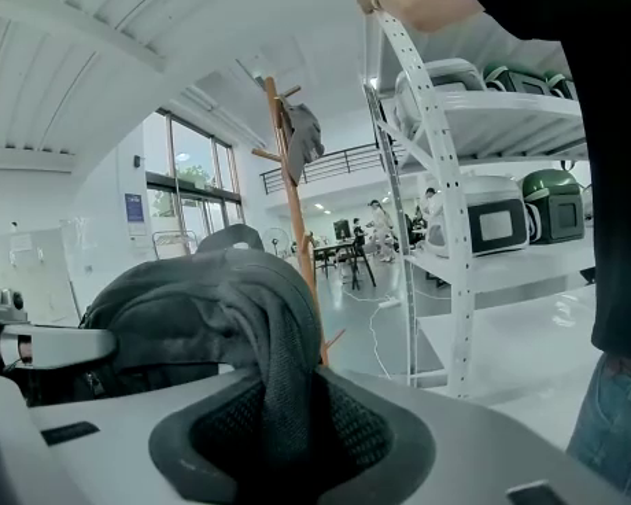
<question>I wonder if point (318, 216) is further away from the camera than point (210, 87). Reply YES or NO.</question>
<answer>YES</answer>
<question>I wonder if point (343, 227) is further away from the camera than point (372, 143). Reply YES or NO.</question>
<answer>NO</answer>
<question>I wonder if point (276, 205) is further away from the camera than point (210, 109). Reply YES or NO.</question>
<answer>YES</answer>
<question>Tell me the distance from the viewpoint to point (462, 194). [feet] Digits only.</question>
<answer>1.3</answer>
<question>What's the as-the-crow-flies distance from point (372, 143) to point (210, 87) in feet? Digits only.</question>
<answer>15.1</answer>
